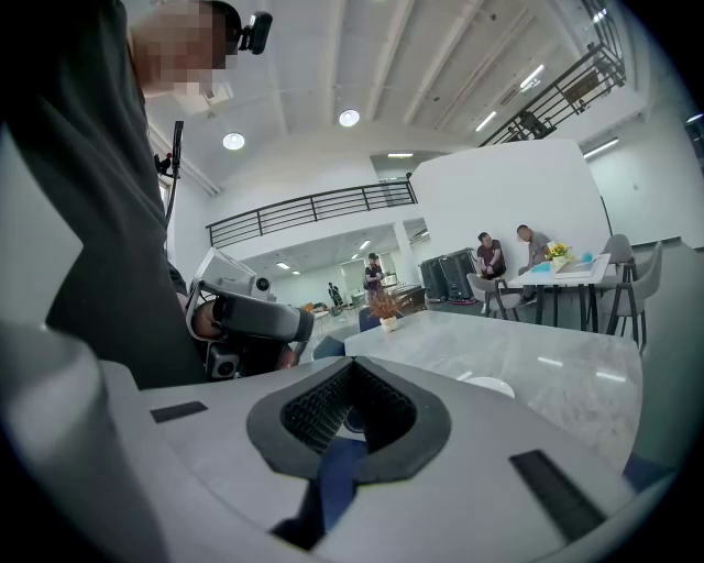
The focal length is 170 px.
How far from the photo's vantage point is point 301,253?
4.716 meters

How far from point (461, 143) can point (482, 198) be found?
4800 mm

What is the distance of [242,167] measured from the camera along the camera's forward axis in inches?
151.60

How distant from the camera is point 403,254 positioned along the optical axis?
4.595m

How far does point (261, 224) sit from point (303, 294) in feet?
10.309

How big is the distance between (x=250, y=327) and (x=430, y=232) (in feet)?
16.250

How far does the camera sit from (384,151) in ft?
15.294

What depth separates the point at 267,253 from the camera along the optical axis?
4003 millimetres

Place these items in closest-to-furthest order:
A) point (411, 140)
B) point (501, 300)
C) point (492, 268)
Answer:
point (501, 300) → point (492, 268) → point (411, 140)

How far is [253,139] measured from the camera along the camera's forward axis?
371.1cm

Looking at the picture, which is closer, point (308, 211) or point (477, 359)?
point (477, 359)

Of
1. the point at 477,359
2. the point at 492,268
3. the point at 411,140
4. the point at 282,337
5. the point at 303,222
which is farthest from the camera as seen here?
the point at 411,140

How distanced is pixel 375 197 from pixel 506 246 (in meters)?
3.552

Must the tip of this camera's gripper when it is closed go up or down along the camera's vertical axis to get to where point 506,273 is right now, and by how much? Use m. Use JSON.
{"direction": "up", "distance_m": 0.117}

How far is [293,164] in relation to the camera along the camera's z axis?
4162 millimetres

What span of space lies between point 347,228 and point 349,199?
89.7 cm

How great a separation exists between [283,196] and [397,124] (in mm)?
4920

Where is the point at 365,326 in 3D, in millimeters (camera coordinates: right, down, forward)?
(88, 381, 1255)

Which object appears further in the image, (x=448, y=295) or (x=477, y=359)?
(x=448, y=295)

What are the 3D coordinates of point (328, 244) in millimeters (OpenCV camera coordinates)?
(-749, -929, 4710)

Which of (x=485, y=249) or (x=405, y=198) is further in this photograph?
(x=405, y=198)

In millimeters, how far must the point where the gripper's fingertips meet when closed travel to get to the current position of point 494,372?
503

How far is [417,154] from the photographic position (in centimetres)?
490.9

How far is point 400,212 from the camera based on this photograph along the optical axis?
4.550 m

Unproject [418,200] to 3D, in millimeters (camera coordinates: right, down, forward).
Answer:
(1905, -2265, 4519)

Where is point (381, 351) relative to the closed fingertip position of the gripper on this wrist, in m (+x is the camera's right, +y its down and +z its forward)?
(0.131, 0.294, 0.623)

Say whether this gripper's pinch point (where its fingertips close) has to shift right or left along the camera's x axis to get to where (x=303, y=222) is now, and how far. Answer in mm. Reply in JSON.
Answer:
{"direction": "left", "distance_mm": 1342}
